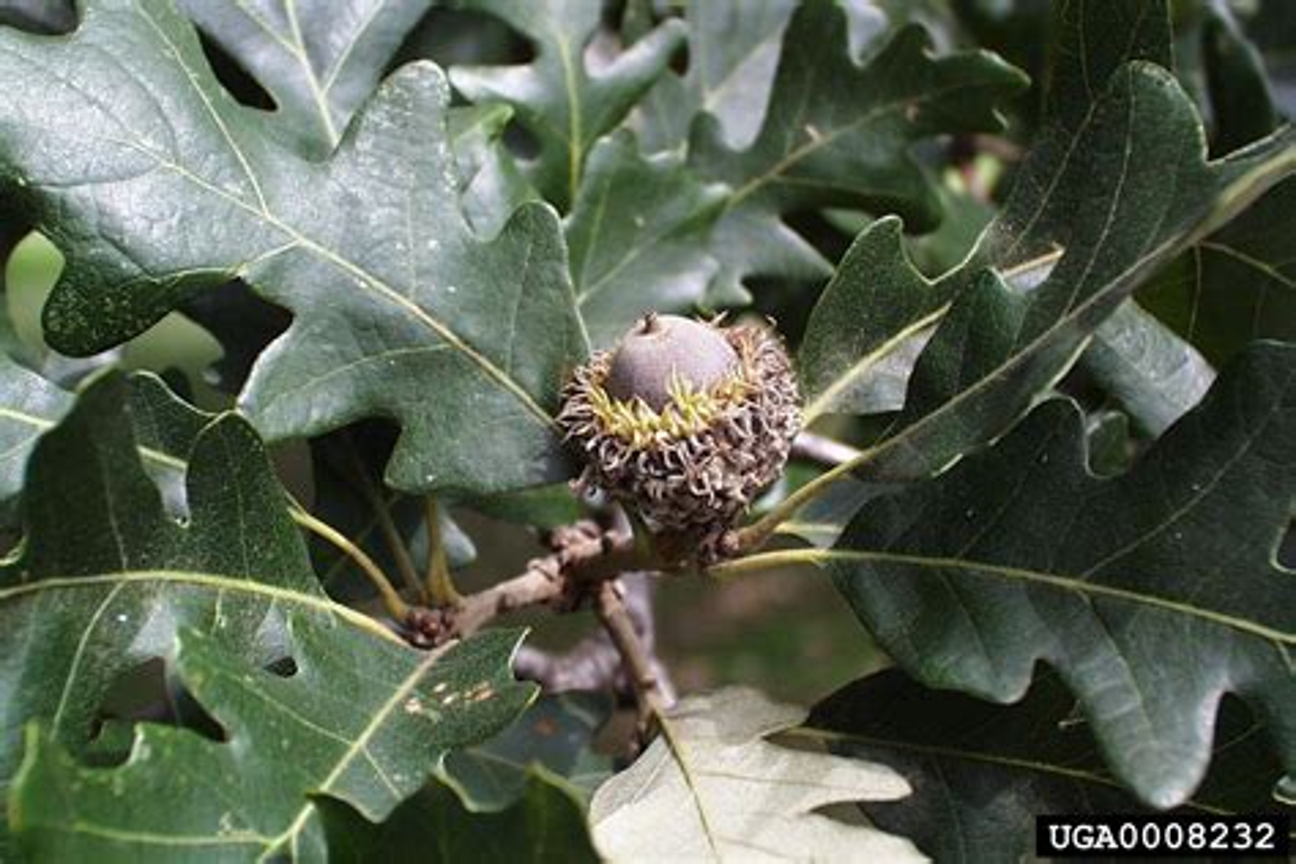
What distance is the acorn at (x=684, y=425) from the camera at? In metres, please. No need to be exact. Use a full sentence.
The acorn at (x=684, y=425) lies at roughly 0.33 m from the camera.
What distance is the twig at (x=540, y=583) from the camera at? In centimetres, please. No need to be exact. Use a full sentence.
The twig at (x=540, y=583) lies at roughly 37 cm from the camera.
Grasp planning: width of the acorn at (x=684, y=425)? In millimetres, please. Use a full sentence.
Measured across, the acorn at (x=684, y=425) comes to 31 mm.
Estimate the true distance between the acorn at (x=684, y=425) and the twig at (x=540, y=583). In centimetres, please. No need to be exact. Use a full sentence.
The distance separating the acorn at (x=684, y=425) and the twig at (x=540, y=583) is roughly 5 cm.
